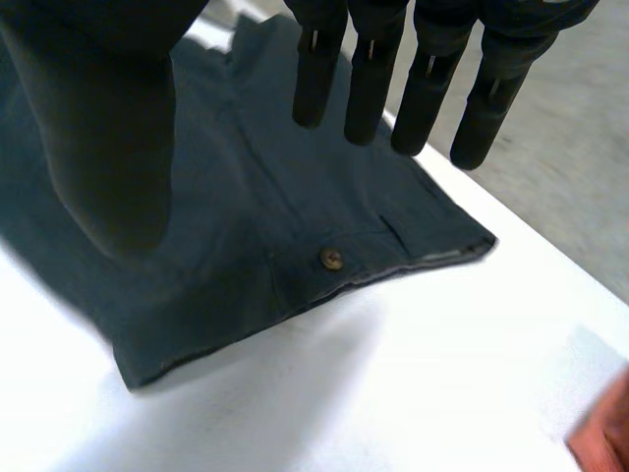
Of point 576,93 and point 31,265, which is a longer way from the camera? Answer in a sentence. That's point 576,93.
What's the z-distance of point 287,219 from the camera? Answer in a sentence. The depth is 302 mm.
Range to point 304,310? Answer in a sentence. Point 304,310 sits about 252 mm away.
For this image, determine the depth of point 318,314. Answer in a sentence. I'd say 254 mm.
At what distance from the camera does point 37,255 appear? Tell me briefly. 194 mm or so.
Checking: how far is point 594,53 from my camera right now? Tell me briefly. Close to 501 mm.
